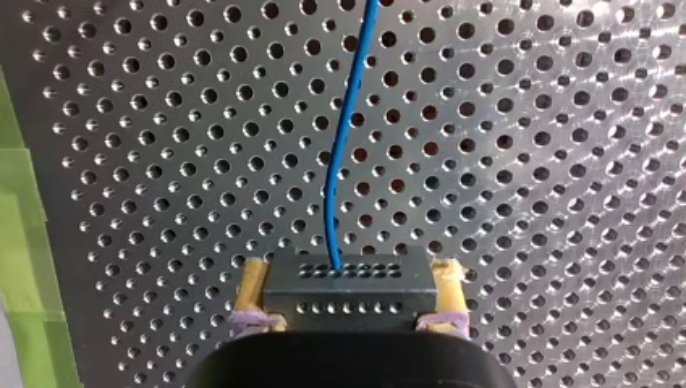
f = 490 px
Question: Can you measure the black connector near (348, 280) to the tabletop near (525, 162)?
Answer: approx. 18.9 cm

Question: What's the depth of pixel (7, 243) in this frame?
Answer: approx. 29.7 cm

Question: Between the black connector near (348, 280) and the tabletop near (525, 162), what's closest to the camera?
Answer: the black connector

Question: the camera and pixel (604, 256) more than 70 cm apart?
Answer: no

